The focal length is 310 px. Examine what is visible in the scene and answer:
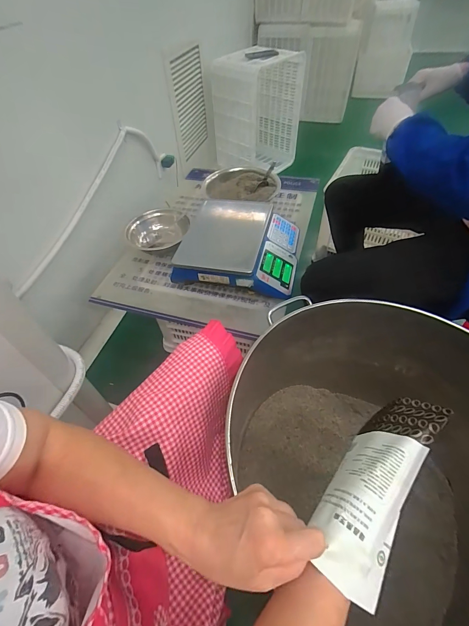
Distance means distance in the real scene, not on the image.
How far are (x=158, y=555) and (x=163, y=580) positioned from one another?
0.089 ft

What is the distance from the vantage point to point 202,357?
22.09 inches

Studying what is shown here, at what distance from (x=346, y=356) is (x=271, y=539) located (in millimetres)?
568

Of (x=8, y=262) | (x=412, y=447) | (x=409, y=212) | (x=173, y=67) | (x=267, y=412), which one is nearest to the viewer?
(x=412, y=447)

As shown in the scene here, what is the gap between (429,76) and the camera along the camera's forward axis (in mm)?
763

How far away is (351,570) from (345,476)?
0.262ft

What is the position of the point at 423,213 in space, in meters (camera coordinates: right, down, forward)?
(0.541, -0.289, 0.882)

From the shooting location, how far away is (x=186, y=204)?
1.161 metres

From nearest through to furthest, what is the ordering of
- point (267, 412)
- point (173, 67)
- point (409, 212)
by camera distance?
point (267, 412) → point (409, 212) → point (173, 67)

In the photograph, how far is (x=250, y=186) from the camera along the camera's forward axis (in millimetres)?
1037

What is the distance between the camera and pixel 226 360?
585 mm

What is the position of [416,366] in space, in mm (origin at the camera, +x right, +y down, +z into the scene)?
(409, 118, 712)

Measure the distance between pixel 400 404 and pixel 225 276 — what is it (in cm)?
50.5

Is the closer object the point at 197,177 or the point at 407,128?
the point at 407,128

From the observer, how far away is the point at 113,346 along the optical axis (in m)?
1.116

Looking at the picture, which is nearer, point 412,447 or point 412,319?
point 412,447

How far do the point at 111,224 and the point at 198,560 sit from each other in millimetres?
1192

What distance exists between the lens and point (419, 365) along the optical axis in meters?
0.709

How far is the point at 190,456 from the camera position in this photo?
0.522 m

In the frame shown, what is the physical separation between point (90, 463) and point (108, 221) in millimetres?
1076

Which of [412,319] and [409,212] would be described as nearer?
[412,319]

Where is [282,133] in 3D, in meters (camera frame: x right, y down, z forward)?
(0.328, -1.247, 2.073)

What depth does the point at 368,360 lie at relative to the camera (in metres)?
0.766
